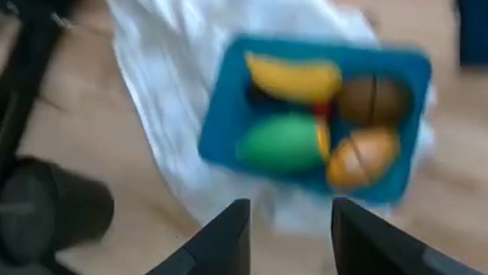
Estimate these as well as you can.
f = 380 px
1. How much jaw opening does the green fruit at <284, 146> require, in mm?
Approximately 53 millimeters.
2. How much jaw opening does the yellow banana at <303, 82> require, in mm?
Approximately 37 millimeters.
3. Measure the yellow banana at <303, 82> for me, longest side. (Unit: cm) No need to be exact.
Best guess, 9 centimeters.
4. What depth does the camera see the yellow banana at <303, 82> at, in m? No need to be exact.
The camera is 0.36 meters from the yellow banana at <303, 82>.
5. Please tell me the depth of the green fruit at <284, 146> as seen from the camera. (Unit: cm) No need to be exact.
Roughly 35 centimeters from the viewpoint.
